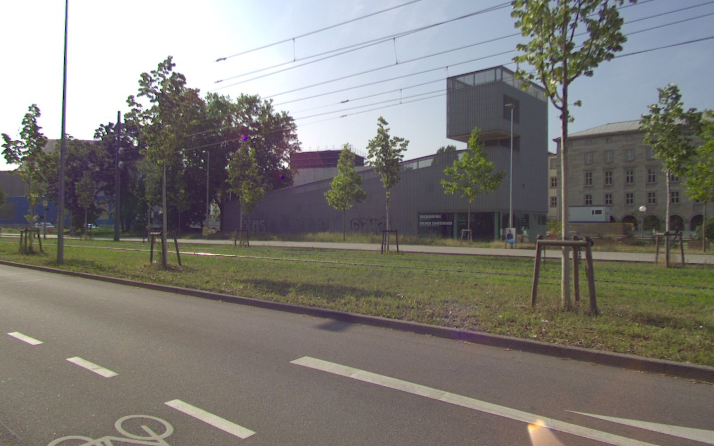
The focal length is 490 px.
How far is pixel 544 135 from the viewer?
147ft

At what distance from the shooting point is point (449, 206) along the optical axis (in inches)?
1617

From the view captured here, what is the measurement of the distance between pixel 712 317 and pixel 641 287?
11.8 ft

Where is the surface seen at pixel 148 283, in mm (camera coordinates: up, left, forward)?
(-1288, 4542, 10453)

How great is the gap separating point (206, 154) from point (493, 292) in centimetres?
5498

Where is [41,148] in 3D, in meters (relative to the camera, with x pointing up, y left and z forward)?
(2.94, 12.74, 18.98)

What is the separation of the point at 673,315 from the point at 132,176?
73164mm

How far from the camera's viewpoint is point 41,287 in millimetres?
10611

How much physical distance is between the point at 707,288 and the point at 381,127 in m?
14.0

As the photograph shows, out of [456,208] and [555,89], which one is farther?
[456,208]

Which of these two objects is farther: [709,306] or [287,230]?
[287,230]

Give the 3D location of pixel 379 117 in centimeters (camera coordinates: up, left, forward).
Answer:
(444, -97, 2132)

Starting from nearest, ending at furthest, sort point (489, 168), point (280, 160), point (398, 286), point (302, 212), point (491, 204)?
point (398, 286), point (489, 168), point (491, 204), point (302, 212), point (280, 160)

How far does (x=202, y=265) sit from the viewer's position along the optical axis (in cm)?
1478

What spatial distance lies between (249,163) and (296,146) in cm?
4702

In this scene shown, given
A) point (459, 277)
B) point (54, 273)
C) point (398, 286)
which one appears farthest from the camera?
point (54, 273)

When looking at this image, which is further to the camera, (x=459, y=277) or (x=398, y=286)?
(x=459, y=277)

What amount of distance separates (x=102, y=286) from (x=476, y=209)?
3260 centimetres

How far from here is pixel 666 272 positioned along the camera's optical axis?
44.5ft

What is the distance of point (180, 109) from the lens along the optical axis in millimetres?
13382

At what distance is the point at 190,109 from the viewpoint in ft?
44.9

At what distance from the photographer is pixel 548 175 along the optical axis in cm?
4530

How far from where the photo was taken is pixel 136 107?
42.9ft
